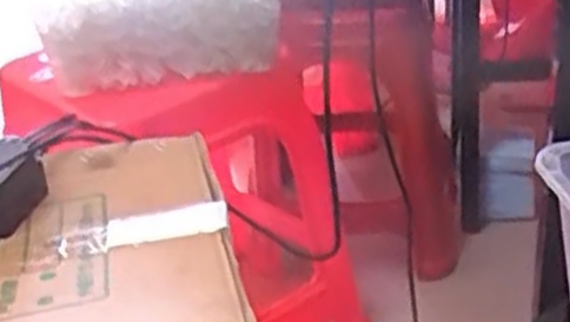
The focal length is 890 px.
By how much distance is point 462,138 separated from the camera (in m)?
1.455

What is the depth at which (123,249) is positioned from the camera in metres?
0.724

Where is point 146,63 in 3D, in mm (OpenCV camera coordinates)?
(-151, -107, 995)

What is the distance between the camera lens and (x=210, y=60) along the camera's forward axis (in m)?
1.012

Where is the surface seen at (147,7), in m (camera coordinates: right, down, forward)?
(-0.145, -0.162, 0.964)

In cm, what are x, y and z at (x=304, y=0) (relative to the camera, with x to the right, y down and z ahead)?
(2.7, -22.3, 125.5)

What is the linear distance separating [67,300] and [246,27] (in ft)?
1.379

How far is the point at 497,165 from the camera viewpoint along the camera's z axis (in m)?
1.431

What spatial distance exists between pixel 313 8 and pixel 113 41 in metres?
0.377

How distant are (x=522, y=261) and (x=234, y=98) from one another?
0.587 metres

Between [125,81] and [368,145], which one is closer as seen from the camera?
[125,81]

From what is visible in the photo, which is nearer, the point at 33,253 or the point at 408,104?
the point at 33,253

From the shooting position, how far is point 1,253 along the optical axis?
739 mm

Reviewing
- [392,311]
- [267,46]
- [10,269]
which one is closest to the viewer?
[10,269]

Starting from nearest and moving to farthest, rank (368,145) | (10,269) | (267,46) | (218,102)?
(10,269), (267,46), (218,102), (368,145)

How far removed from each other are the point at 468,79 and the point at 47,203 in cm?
81.1

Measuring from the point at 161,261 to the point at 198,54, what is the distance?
0.368m

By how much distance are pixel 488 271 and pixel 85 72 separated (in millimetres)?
769

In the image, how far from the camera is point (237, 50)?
39.36 inches

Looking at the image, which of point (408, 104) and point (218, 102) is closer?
point (218, 102)

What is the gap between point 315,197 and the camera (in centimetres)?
114.9

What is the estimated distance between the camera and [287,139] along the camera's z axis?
113.4 cm

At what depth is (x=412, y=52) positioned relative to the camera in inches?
53.01
